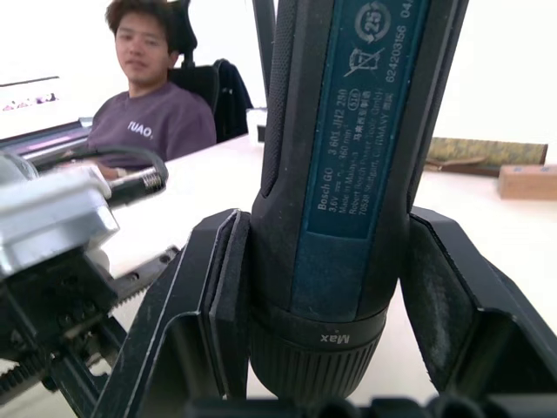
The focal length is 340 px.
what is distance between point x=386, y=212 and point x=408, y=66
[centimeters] approximately 2.7 cm
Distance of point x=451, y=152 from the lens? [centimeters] approximately 46.9 cm
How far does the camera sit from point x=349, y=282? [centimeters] approximately 7.4 cm
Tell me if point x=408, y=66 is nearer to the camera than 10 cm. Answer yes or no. yes
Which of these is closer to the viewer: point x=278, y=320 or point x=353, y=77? point x=353, y=77
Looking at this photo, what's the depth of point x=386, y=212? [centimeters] approximately 6.9 cm
